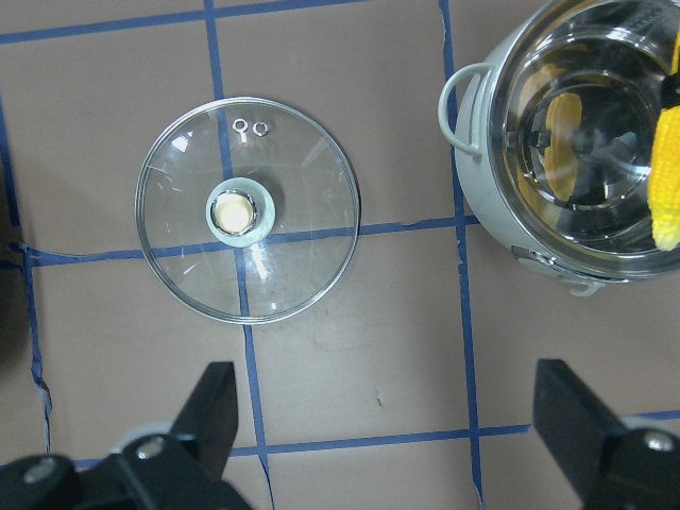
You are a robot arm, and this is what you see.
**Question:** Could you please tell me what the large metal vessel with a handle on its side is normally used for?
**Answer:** It is normally used for cooking food, such as soups or stews.

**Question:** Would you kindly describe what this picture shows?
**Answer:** A clear round lid lies on a tan surface marked with a grid of blue tape, beside a shiny metal pot with a yellow object over it, while dark gripper fingers show at the bottom edge.

**Question:** the depth at the lid at (247,209)? Reply in plain English.
**Answer:** The camera is separated from the lid at (247,209) by 462 mm.

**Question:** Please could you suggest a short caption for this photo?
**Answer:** Pot and glass lid on a taped grid

**Question:** how far away is the spot at pixel (409,434) from the camera in this shot
Reply in plain English.
**Answer:** From the lens, the spot at pixel (409,434) is about 554 mm away.

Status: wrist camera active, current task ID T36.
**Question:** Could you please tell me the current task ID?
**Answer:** T36

